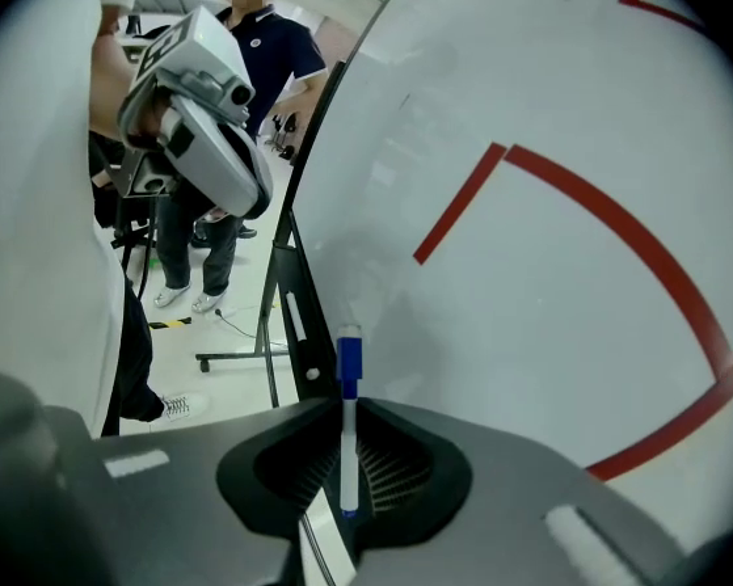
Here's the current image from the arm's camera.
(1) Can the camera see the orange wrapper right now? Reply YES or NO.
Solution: NO.
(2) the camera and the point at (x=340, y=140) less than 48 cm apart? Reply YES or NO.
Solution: YES.
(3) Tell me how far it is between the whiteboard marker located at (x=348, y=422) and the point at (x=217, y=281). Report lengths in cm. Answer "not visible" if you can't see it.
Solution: 109.4 cm.
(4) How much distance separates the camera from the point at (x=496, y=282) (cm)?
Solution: 8.4 cm.
